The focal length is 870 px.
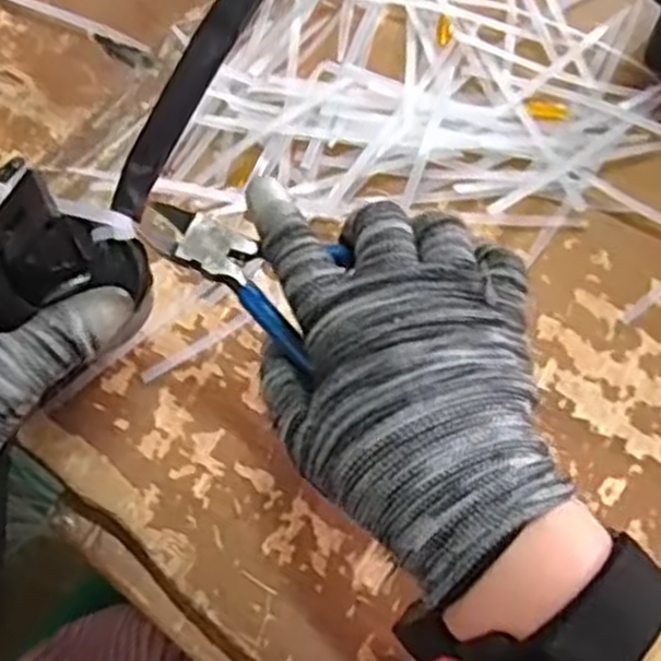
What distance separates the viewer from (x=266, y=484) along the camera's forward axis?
15.02 inches

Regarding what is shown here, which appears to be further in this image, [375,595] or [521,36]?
[521,36]

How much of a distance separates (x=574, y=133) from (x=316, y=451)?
25.2 centimetres

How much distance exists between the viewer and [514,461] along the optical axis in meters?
0.289

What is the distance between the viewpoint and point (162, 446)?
386 mm

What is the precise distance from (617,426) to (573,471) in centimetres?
3.2

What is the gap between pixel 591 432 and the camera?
40.4 cm

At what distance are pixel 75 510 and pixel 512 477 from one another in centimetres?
20.1

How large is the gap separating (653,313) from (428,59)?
179 millimetres

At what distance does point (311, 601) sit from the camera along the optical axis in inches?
14.28

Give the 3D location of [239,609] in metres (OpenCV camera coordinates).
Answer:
(-0.038, 0.116, 0.359)

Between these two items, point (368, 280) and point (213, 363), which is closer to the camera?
point (368, 280)

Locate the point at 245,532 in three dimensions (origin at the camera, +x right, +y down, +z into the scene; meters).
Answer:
(-0.038, 0.087, 0.373)

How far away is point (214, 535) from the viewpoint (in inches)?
14.62

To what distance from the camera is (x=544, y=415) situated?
0.405 metres

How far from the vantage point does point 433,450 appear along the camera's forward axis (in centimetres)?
28.7

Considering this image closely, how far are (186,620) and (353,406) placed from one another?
0.139 m

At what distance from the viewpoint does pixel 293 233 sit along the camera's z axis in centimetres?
32.7

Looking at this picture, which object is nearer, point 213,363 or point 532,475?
point 532,475

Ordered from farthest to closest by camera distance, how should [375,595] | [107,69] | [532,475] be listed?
[107,69] > [375,595] > [532,475]

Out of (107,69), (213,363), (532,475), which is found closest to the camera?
(532,475)

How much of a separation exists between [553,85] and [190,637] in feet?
1.100

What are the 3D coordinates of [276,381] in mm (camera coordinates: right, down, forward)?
(-21, 20, 330)
